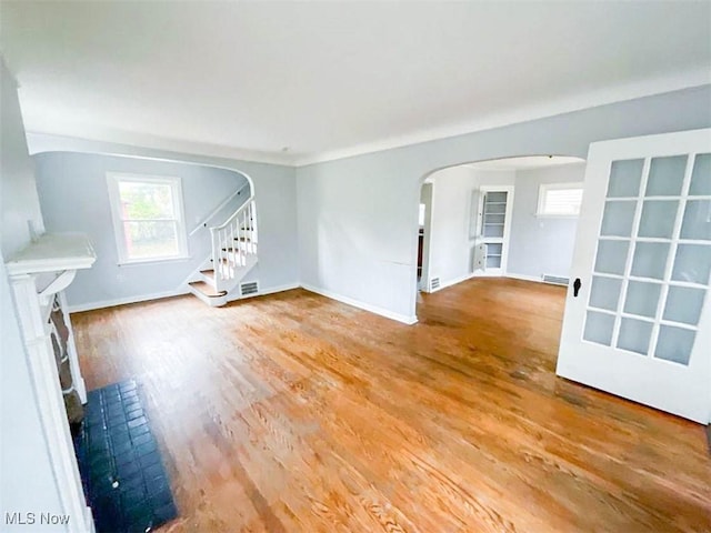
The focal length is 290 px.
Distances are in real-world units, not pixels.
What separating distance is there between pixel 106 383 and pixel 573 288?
421 cm

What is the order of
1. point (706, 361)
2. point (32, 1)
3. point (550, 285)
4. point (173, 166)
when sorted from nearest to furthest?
point (32, 1), point (706, 361), point (173, 166), point (550, 285)

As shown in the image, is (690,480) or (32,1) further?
(690,480)

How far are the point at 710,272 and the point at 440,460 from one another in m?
2.23

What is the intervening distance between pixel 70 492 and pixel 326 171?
172 inches

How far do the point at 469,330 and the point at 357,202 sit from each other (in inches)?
93.2

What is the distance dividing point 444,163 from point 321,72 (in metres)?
1.83

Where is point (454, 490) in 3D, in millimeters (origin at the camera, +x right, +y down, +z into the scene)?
(549, 1237, 1604)

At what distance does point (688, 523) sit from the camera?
144 cm

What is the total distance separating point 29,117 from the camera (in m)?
2.94

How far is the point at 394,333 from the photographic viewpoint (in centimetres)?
363

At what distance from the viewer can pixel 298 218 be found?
542 centimetres

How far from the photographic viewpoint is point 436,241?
18.0 feet

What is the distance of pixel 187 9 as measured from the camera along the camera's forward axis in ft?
4.47

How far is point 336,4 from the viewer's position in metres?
1.33

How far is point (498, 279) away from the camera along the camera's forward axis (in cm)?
656

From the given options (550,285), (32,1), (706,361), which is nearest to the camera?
(32,1)

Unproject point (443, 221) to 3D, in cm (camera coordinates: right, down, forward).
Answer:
(170, -87, 558)

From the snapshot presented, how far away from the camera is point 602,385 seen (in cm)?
247

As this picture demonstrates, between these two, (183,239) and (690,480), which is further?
(183,239)

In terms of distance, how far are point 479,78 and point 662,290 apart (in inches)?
81.3

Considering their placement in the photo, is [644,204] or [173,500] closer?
[173,500]

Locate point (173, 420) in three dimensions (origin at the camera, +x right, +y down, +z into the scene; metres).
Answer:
(-1.34, 1.13, 2.14)
